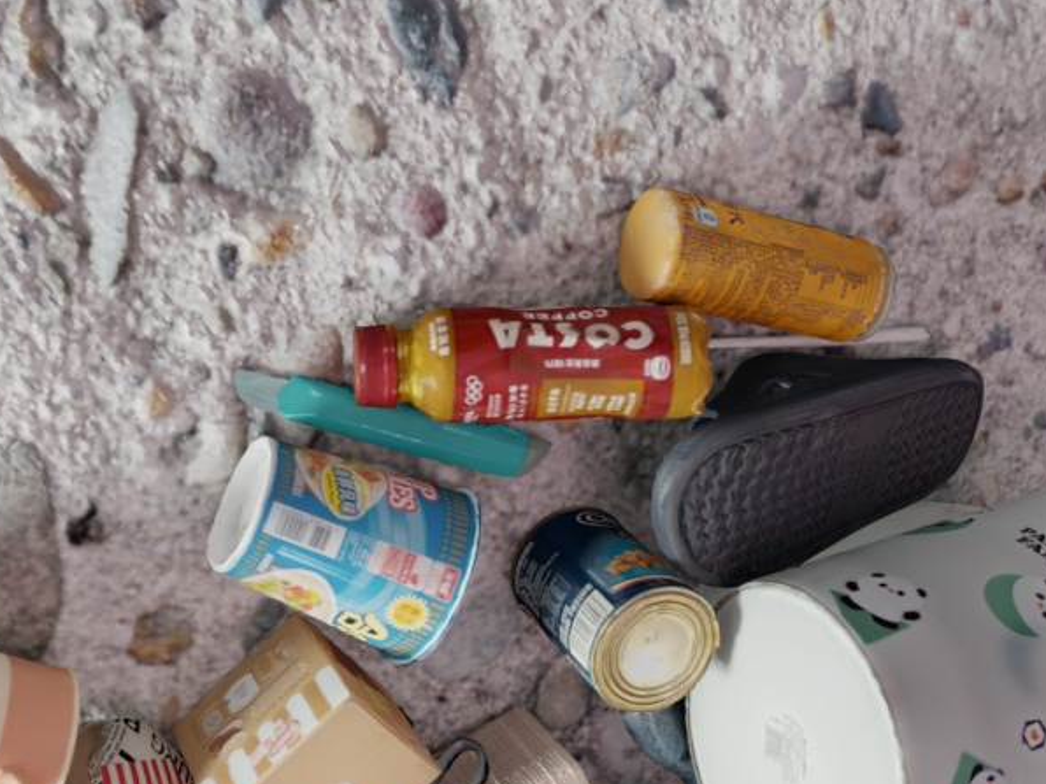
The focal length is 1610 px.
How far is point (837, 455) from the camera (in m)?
0.871
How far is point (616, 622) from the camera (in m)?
0.837
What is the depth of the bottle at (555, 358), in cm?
80.3
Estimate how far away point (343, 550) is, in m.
0.749
